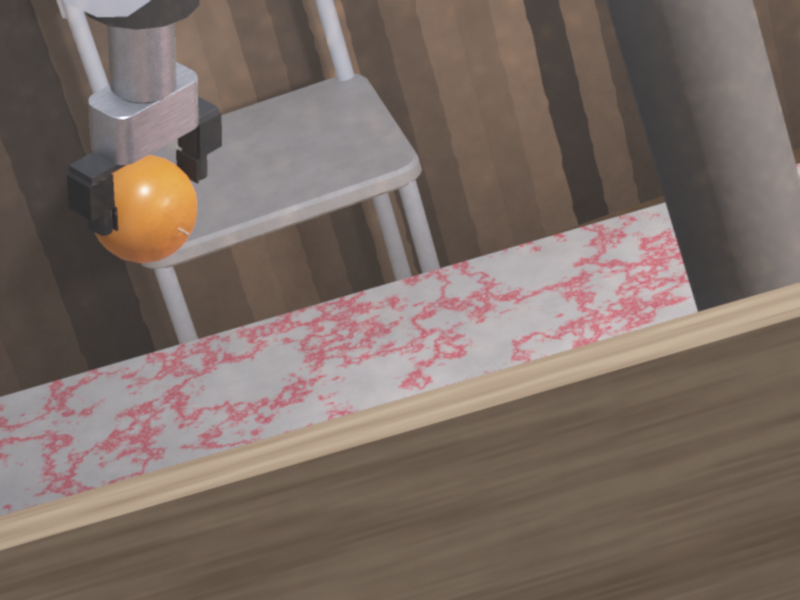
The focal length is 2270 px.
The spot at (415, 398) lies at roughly 0.73 meters from the camera.
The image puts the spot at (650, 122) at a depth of 1.36 meters.
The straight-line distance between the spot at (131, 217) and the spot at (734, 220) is 0.46 meters.
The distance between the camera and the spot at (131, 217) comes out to 1.60 meters.
